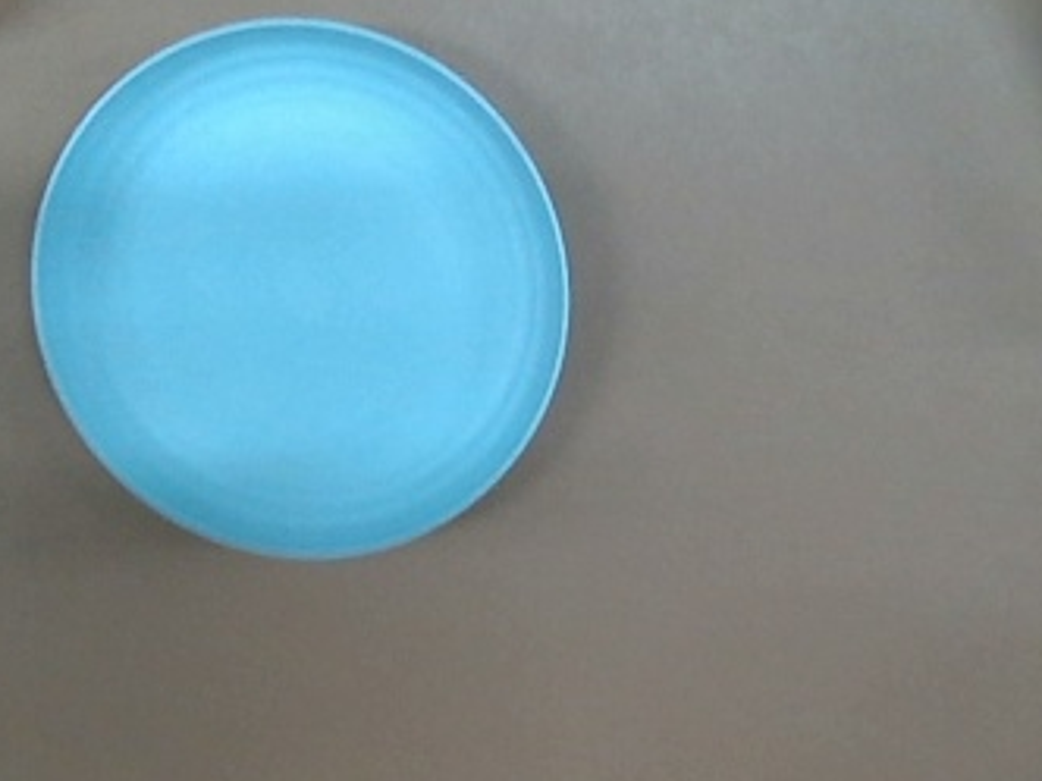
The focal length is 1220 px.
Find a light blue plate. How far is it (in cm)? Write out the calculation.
Pixel: (296, 286)
Opposite edges: (301, 20), (301, 559)
Size in pixels = 559 - 20 = 539 px
Actual size ≈ 19.9 cm
Distance from the camera = focal length · actual size / size in pixels = 1220 · 19.9 / 539 = 45.0 cm
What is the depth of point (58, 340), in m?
0.459
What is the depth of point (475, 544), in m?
0.500
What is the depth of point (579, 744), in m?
0.533
